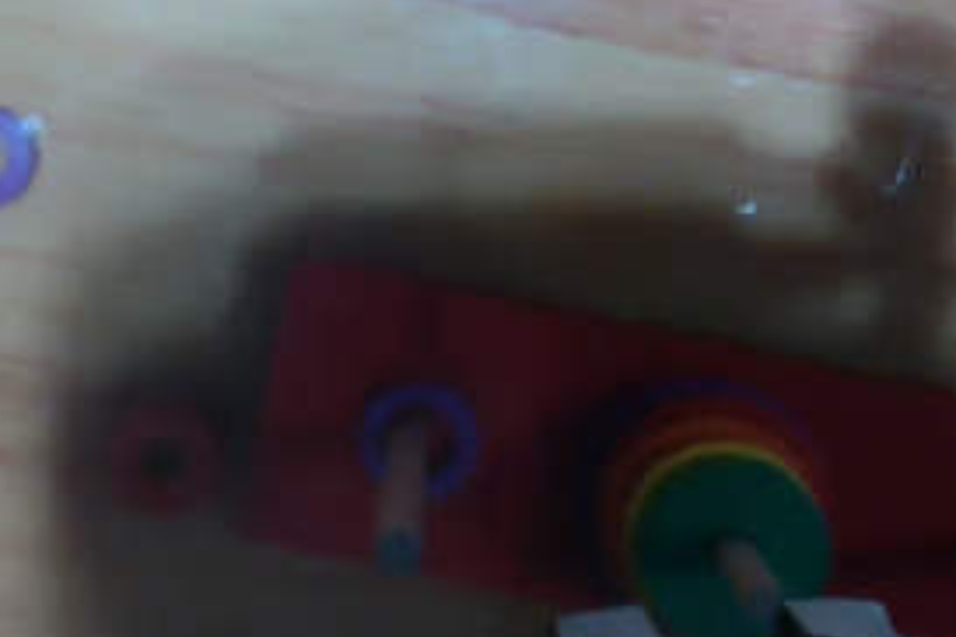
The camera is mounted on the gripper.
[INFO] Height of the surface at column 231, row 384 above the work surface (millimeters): 0
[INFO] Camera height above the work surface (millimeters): 315
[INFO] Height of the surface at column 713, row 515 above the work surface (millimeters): 44
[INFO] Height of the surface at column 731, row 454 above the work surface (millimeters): 40
